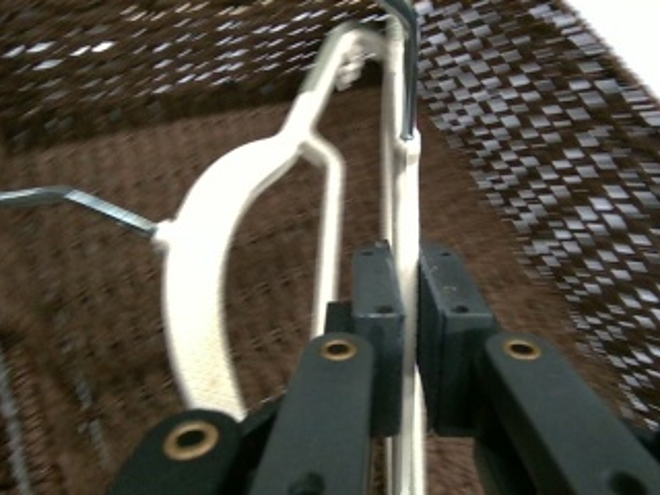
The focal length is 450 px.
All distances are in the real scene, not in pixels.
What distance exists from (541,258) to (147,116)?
0.818ft

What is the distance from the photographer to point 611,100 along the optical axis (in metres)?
0.20

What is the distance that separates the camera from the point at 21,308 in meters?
0.16

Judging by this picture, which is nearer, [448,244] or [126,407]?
[126,407]

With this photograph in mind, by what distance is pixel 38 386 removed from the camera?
0.478 feet

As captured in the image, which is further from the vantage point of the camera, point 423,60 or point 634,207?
point 423,60

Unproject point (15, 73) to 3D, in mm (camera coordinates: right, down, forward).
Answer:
(-149, -83, 224)

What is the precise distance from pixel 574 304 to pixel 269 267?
0.18 meters

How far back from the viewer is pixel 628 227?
0.695 ft

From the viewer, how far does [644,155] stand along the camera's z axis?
19.3 centimetres

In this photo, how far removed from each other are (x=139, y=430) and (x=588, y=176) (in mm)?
244

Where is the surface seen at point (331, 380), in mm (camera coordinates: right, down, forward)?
(0, 19, 65)

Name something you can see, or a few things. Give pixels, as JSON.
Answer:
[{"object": "white hanger", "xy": [405, 207]}]

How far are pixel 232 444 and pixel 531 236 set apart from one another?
0.26 m

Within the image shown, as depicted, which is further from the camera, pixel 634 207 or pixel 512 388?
pixel 634 207

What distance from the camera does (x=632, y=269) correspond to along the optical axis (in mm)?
217

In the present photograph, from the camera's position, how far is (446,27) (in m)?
0.27

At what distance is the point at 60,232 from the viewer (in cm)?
22.4
